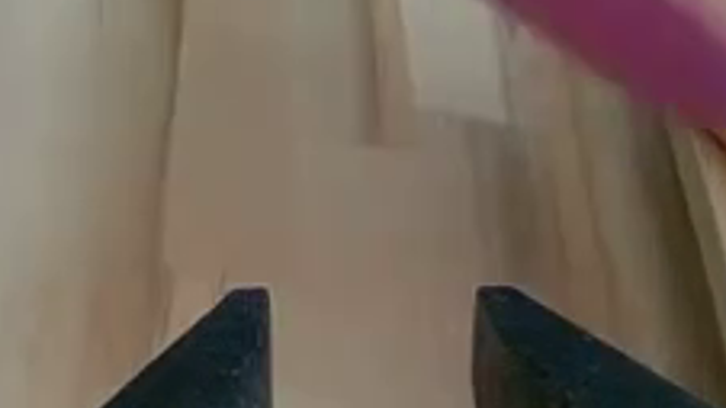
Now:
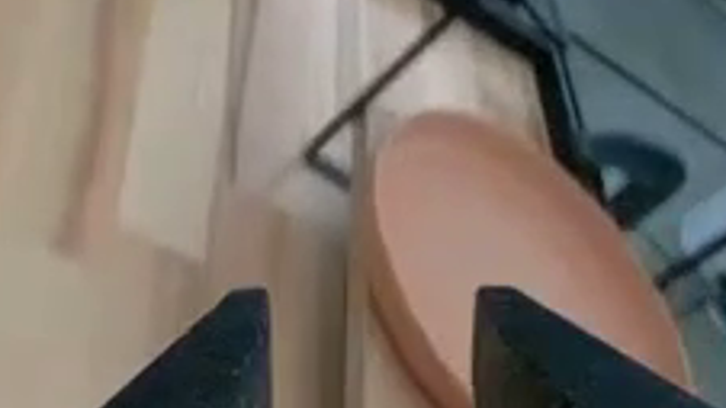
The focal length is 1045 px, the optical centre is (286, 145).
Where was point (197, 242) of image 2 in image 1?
[497, 107]
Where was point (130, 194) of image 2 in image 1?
[418, 76]
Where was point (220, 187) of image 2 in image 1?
[503, 49]
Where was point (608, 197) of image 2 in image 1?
out of view
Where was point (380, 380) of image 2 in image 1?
out of view
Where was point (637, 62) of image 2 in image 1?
out of view
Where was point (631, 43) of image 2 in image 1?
out of view
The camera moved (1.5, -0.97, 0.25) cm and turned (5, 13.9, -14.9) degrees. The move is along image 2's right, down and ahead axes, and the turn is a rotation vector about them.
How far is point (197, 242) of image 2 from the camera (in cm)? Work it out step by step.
Same point in image 1: (497, 107)
Lens distortion: small
Corrected for the turn = (497, 107) rotated by (-5, -13.9, 14.9) degrees = (234, 220)
Parallax in x = 234 - 197 = 37 px
Pixels from centre = 234 - 286 = -52 px
Depth = (focal length × move right - pixels from centre × move ahead) / parallax = (1045 × 1.5 - (-52) × 0.25) / 37 = (1567.5 - (-13)) / 37 = 1580.5 / 37 = 42.7 cm
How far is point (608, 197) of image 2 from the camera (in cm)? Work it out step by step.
Same point in image 1: out of view, so can't triangulate
Depth by eye ≈ 68.2 cm
